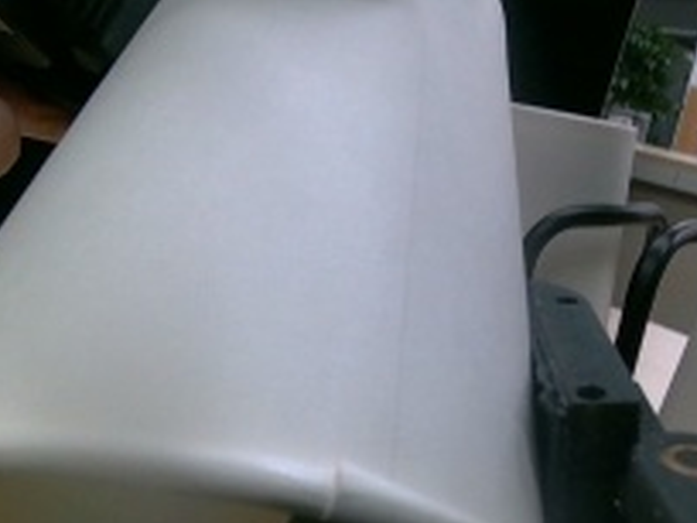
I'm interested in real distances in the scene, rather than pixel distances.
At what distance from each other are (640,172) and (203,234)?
1731 millimetres

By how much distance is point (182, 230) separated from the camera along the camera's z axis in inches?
2.74

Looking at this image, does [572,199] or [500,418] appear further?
[572,199]

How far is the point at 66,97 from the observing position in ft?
0.567

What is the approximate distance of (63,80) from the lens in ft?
0.551

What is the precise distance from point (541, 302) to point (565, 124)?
0.125 metres

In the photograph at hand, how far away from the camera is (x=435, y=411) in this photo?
0.067 m

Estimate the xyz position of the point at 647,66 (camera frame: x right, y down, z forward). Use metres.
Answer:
(1.178, -0.767, 2.850)

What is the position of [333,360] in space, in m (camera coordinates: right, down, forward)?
(-0.001, 0.009, 0.065)

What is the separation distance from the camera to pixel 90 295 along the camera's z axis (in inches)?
2.63

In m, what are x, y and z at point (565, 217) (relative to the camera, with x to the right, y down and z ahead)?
(0.059, -0.012, 0.199)

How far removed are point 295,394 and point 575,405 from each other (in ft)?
0.096

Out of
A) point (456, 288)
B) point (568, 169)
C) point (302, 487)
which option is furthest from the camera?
point (568, 169)

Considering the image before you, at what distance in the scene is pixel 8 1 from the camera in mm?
147

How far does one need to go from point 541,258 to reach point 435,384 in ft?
0.505

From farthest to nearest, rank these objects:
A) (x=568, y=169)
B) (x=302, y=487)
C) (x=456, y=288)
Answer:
1. (x=568, y=169)
2. (x=456, y=288)
3. (x=302, y=487)

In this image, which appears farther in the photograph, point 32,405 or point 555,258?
point 555,258

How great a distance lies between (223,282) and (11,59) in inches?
4.78

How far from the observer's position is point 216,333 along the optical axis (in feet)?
0.206

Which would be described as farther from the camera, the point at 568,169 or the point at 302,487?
the point at 568,169

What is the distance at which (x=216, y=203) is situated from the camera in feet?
0.233

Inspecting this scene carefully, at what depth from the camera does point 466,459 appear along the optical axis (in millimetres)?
67

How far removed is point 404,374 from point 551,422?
1.8 cm
